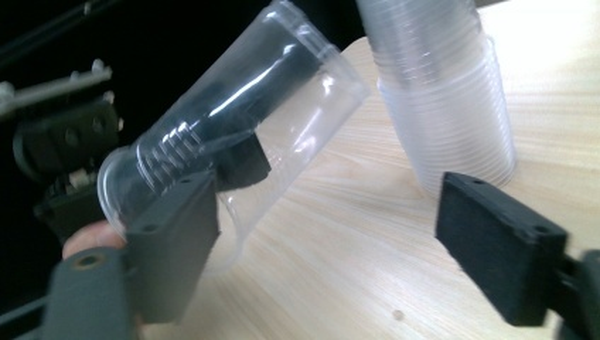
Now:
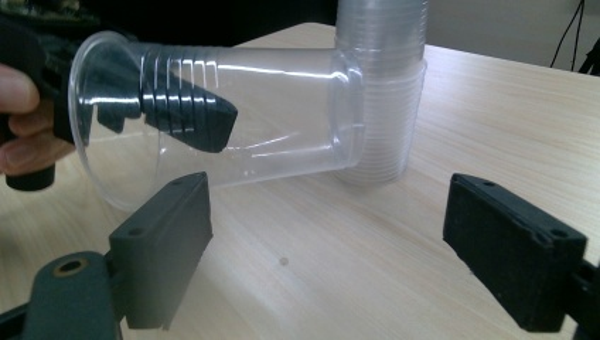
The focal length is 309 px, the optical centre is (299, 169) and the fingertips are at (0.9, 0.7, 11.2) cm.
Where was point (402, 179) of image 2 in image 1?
[516, 177]
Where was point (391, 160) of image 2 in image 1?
[494, 161]
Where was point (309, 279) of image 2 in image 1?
[430, 332]
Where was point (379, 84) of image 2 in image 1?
[443, 87]
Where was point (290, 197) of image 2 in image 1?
[387, 235]
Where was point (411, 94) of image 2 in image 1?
[487, 80]
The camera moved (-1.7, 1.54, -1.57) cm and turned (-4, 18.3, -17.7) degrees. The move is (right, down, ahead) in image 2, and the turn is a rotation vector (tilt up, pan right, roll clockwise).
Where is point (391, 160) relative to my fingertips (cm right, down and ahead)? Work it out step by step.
In image 1: (494, 161)
Lens distortion: small
With the camera's turn undone = (494, 161) rotated by (4, -18.3, 17.7) degrees = (374, 180)
Shift in y = 180 − 160 = 20 px
Pixels from centre = 180 − 169 = 11 px
Depth = (focal length × move down − pixels from centre × move ahead) / shift = (309 × 1.54 − 11 × (-1.57)) / 20 = (475.86 − (-17.27)) / 20 = 493.13 / 20 = 24.7 cm
Right of the camera = (x − centre x) × depth / focal length = (391 − 299) × 24.7 / 309 = 7.4 cm
Down from the camera = (y − centre y) × depth / focal length = (160 − 169) × 24.7 / 309 = -0.7 cm
From the fingertips = (right, down, depth) − fingertips = (7.4, -0.7, 24.7) − (0.9, 0.7, 11.2) = (6.5, -1.4, 13.5) cm
Is that point where the fingertips would close? no
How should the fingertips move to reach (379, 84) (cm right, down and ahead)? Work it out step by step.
In image 1: (443, 87)
Lens distortion: small
With the camera's turn undone = (443, 87) rotated by (4, -18.3, 17.7) degrees = (357, 103)
Shift in x = 357 − 379 = -22 px
Pixels from centre = 357 − 299 = 58 px
Depth = (focal length × move right − pixels from centre × move ahead) / shift = (309 × (-1.7) − 58 × (-1.57)) / (-22) = (-525.3 − (-91.06)) / (-22) = -434.24 / (-22) = 19.7 cm
Right of the camera = (x − centre x) × depth / focal length = (379 − 299) × 19.7 / 309 = 5.1 cm
Down from the camera = (y − centre y) × depth / focal length = (84 − 169) × 19.7 / 309 = -5.4 cm
From the fingertips = (right, down, depth) − fingertips = (5.1, -5.4, 19.7) − (0.9, 0.7, 11.2) = (4.2, -6.1, 8.5) cm
Is that point where the fingertips would close? no
